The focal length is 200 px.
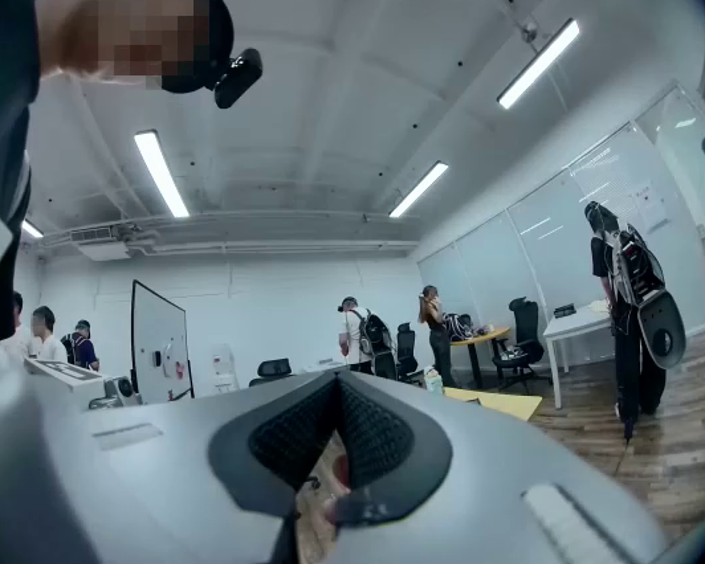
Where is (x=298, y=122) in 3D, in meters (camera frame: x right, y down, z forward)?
(-0.638, -1.983, 2.017)

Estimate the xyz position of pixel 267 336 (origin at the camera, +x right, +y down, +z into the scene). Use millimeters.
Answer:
(-1347, 886, 2967)

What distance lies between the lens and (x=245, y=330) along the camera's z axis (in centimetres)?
286.7

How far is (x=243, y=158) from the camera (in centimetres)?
227.1

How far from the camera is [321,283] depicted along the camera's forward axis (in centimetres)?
363.5

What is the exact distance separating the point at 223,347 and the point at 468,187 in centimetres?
469.6

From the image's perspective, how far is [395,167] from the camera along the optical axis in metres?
3.065

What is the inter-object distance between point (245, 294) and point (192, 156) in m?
2.220

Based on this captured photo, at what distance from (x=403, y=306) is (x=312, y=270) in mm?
2011

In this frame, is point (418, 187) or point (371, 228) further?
point (371, 228)

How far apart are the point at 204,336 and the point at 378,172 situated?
395.2 centimetres

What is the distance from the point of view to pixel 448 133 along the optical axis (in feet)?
7.914

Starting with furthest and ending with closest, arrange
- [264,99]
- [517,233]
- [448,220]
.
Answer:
1. [448,220]
2. [517,233]
3. [264,99]

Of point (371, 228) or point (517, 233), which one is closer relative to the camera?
point (517, 233)

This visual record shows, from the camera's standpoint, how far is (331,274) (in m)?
3.774

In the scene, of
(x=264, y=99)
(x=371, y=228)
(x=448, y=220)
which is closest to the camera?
(x=264, y=99)

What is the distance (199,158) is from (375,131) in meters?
2.459

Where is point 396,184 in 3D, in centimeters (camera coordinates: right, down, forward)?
(80.7, -172.2, 331.6)

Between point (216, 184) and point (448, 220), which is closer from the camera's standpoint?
point (216, 184)

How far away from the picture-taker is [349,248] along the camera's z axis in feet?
11.655

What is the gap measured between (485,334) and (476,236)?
157.6cm

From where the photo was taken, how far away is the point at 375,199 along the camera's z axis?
374.5 centimetres

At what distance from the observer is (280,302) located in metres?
3.233
